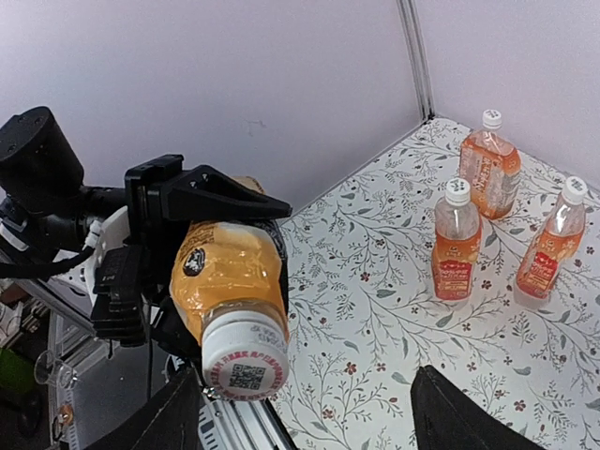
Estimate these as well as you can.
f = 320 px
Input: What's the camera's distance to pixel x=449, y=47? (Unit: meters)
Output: 0.60 m
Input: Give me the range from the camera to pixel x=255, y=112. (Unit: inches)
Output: 24 in
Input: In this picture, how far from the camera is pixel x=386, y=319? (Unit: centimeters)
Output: 47 cm
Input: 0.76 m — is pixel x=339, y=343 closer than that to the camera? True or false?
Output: True
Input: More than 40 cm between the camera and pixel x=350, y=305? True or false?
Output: True
